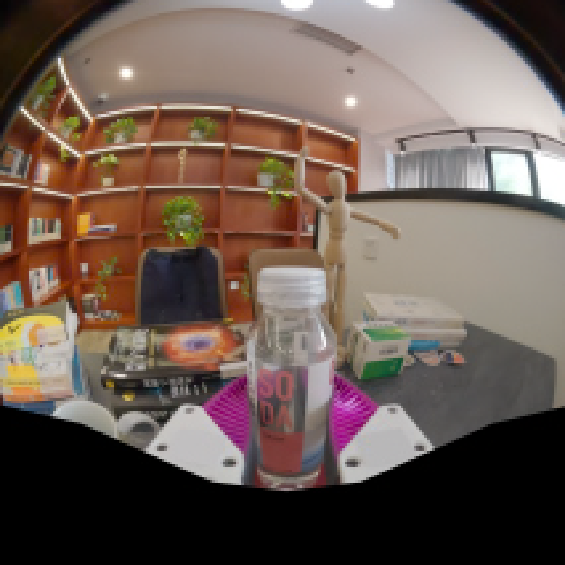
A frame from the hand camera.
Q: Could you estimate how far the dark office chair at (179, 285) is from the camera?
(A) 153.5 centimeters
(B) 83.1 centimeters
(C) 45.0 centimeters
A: B
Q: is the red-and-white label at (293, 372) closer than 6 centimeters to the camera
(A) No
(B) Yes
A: A
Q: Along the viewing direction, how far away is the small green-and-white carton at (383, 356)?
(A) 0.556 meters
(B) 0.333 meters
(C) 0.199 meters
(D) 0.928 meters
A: B
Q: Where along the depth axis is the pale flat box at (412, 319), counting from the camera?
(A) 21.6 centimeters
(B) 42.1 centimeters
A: B
